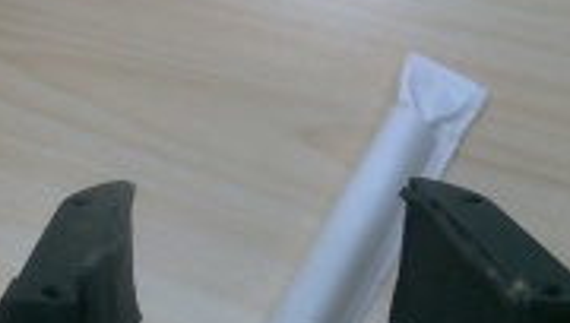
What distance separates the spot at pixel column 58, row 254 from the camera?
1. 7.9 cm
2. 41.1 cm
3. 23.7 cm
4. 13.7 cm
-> 1
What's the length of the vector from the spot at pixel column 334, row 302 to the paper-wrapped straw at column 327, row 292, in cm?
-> 0.3 cm
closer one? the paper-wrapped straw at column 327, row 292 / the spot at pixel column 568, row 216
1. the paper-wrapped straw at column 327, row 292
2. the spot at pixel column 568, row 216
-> 1
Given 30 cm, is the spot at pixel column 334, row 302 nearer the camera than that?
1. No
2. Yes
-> 2
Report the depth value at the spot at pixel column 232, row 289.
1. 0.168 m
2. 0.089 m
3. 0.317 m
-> 1
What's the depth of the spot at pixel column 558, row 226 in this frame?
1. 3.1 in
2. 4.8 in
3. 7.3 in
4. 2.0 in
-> 3
